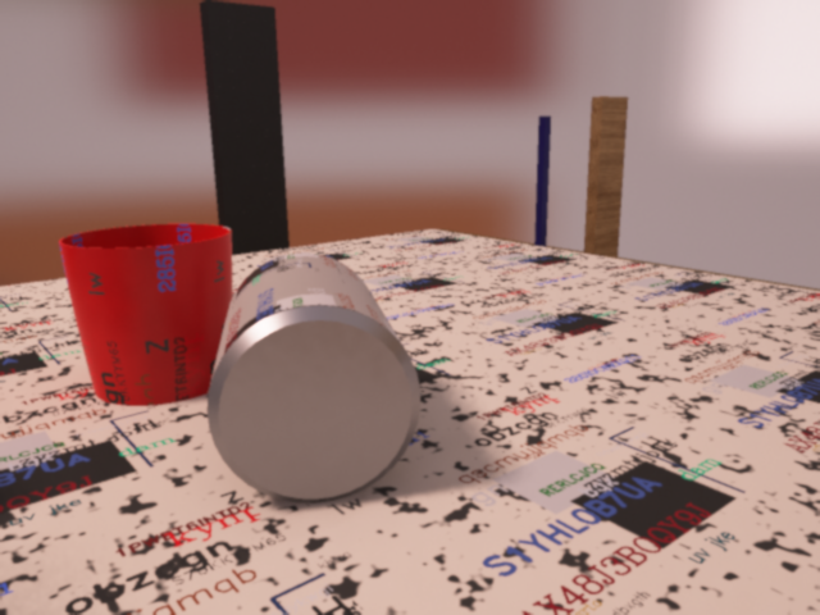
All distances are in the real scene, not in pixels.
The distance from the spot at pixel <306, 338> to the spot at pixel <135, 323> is 13.4 cm.
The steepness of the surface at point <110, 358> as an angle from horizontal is 85°.
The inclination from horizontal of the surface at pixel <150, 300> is 86°.
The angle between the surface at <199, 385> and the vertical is 6°.
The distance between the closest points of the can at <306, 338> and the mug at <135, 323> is 1.8 cm.
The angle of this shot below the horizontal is 15°.
